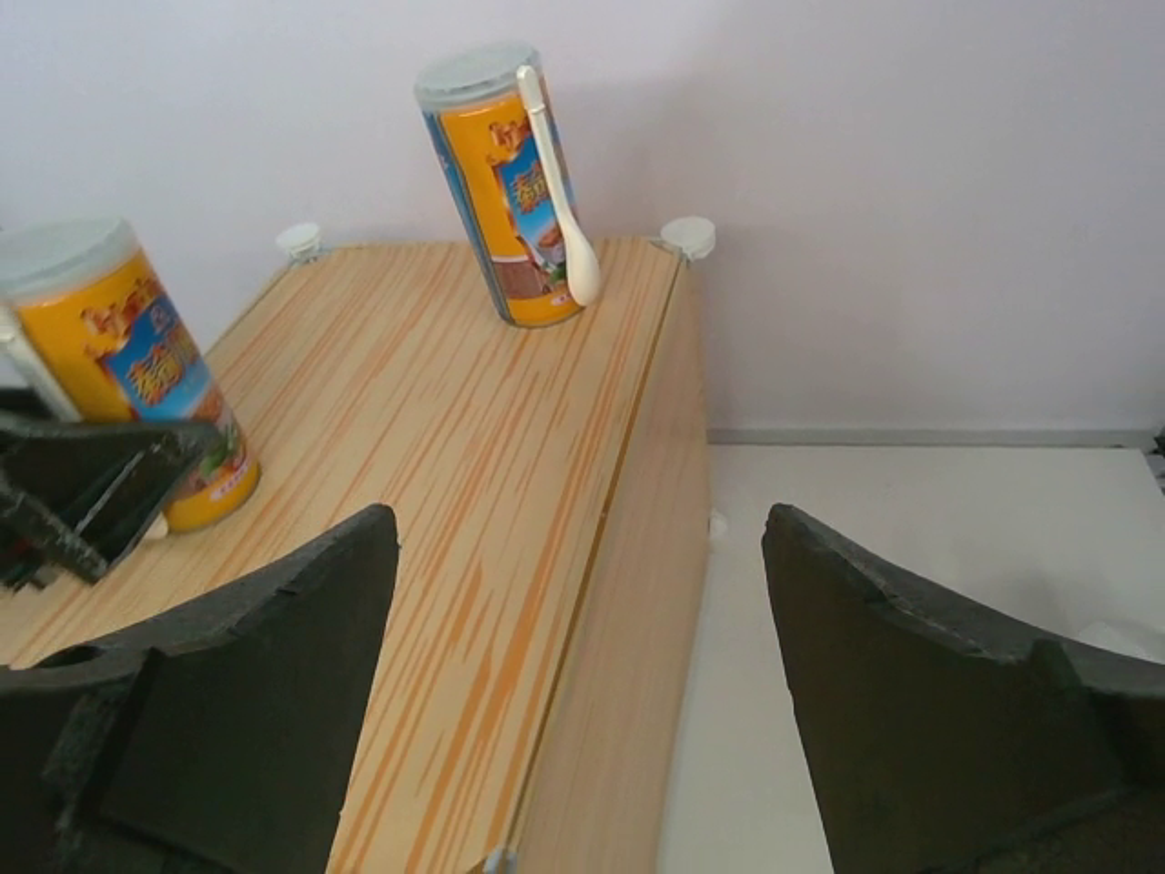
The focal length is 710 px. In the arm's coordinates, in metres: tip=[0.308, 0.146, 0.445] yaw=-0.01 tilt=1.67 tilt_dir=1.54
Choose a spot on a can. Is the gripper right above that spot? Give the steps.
Can: pixel (82, 292)
Spot straight below the gripper: (642, 741)
Offset right in the picture ≈ -0.203 m
Offset up in the picture ≈ 0.148 m
Picture right, in the arm's axes = (cos(yaw), sin(yaw)) = (cos(-0.01), sin(-0.01)) = (1.000, -0.010)
Picture up, in the arm's axes = (-sin(yaw), cos(yaw)) = (0.010, 1.000)
Move = offset right × picture right + offset up × picture up = -0.203 × (1.000, -0.010) + 0.148 × (0.010, 1.000) = (-0.202, 0.150) m
Target = tip + move = (0.308, 0.146) + (-0.202, 0.150) = (0.106, 0.296) m
Length of the move = √((-0.202)² + 0.150²) = 0.252 m
Lined up (within 0.02 m)? 0.252 ≥ 0.02, so no
